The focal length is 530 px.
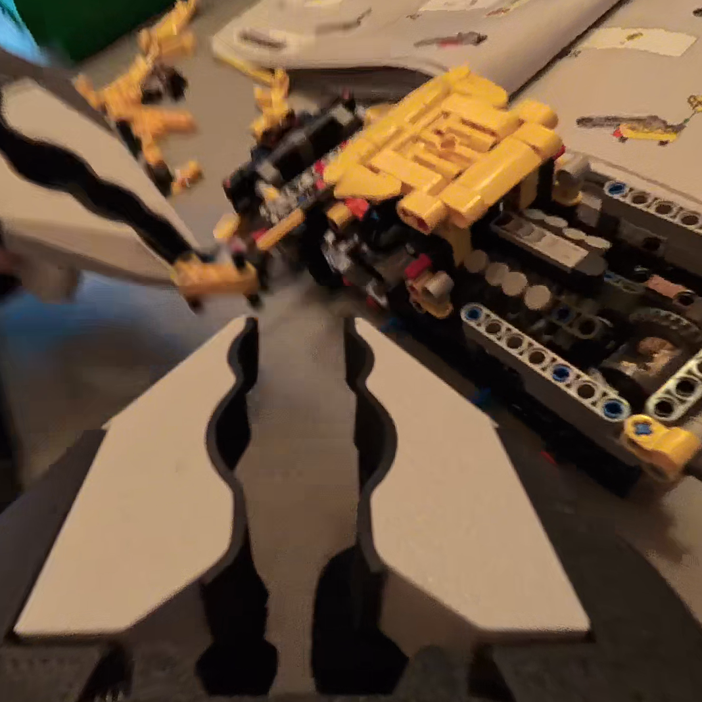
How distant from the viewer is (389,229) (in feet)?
0.697

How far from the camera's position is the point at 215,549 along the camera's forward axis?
0.229ft

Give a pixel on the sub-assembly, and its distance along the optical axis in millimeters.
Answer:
(217, 277), 180 millimeters

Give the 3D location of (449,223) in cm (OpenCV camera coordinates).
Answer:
(3.0, -3.9, 17.3)

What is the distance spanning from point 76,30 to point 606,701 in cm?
56.2

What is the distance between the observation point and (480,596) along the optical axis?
6.7cm

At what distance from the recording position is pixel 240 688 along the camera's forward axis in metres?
0.158

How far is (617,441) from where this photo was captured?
0.147 metres

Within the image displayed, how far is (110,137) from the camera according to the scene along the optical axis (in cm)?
21.0

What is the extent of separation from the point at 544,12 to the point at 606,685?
1.033ft

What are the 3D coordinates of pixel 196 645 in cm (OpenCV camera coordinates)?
(-2.1, 4.0, 6.8)

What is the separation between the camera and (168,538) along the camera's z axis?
71 mm

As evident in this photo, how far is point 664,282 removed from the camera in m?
0.202
